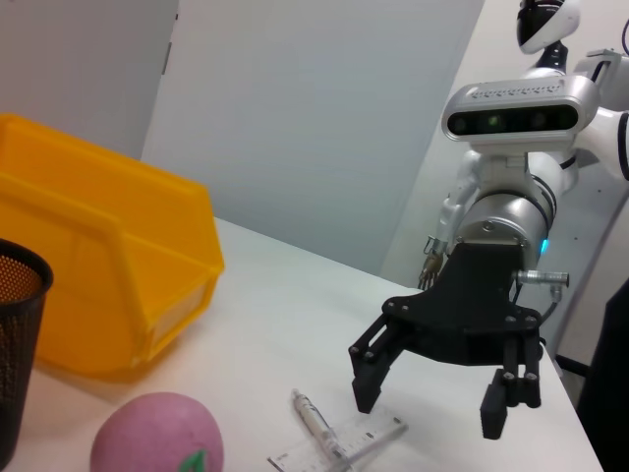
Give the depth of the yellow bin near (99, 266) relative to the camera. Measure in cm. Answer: Depth: 37.0 cm.
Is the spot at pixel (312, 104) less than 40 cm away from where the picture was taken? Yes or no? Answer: No
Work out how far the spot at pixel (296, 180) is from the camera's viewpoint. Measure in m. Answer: 0.882 m from the camera.
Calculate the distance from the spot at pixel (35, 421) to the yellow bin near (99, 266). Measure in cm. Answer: About 9.6 cm apart.
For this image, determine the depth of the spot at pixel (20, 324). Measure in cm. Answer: The camera is 27.9 cm from the spot at pixel (20, 324).
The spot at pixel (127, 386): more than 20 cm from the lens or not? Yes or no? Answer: Yes
